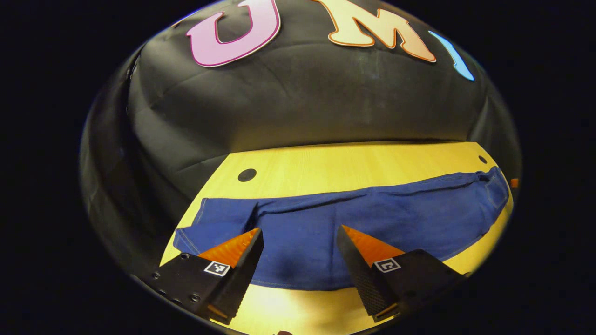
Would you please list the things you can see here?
I can see a wooden table, a blue piece of fabric, two gripper fingers with small square markers, a black backdrop and some large decorative letters.

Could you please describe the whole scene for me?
A piece of dark blue fabric lies across a yellowish wooden table, with two black and orange gripper fingers reaching in from below. Behind the table is a black backdrop with large colorful letters near the top. The view is rounded, with dark corners.

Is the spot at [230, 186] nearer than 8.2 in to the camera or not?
no

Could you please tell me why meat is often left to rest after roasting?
Resting lets the juices settle back through the meat, so it stays moister when it is cut.

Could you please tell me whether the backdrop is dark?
Yes, it is.

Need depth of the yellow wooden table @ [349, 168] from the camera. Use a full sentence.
The distance from the camera to the yellow wooden table @ [349, 168] is 13.2 in.

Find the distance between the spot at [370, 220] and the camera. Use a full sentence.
By my estimate, the spot at [370, 220] is 8.3 in from the camera.

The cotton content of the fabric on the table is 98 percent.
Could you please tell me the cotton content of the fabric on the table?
The cotton content of the fabric is 98 percent.

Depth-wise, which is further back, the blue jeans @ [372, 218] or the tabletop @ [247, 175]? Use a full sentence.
Depth comparison of the blue jeans @ [372, 218] and the tabletop @ [247, 175]: the farther is the tabletop.

